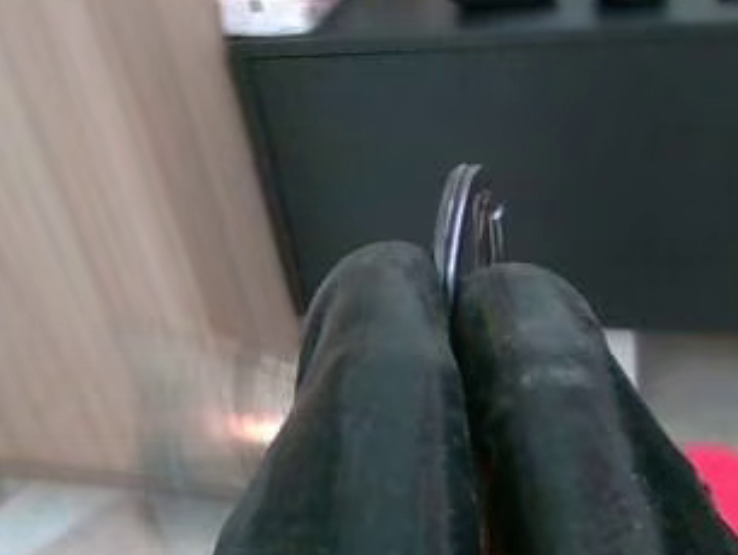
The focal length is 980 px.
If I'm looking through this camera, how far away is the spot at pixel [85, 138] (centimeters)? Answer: 90.2
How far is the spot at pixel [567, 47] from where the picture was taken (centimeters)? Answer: 88.4
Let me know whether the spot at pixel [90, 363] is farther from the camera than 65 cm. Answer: Yes.
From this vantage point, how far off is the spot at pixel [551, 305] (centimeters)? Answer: 8.2
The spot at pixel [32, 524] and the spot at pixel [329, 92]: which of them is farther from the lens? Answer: spot at pixel [32, 524]
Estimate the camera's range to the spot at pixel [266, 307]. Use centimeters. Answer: 110.7
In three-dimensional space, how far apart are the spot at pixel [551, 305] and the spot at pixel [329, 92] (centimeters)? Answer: 92.5
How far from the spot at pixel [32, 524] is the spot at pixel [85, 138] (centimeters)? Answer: 61.0
